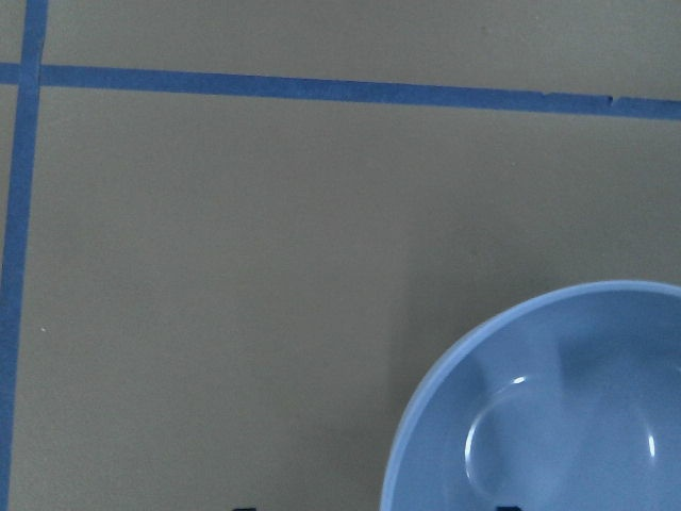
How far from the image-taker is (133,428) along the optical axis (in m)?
0.213

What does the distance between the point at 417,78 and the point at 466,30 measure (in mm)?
32

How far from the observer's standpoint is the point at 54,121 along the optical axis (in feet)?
0.719

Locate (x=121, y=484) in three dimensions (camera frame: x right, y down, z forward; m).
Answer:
(-0.094, 0.097, 0.212)

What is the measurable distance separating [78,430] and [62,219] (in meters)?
0.092

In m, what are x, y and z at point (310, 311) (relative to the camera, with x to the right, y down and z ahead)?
(-0.014, 0.023, 0.218)

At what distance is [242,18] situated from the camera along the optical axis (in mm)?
224

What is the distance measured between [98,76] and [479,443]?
0.231m

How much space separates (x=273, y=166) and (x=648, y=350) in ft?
0.581

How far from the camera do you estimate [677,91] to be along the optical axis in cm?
22.9

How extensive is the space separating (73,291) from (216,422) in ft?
0.277

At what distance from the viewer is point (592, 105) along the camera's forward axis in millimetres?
227

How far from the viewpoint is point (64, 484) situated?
0.211m

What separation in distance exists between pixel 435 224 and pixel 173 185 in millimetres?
118

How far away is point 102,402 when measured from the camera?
213 millimetres

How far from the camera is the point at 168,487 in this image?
213mm

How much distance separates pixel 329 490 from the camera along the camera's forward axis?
0.215m

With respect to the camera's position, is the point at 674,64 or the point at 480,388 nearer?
the point at 480,388

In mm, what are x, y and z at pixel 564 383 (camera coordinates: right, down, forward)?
(95, 54, 211)
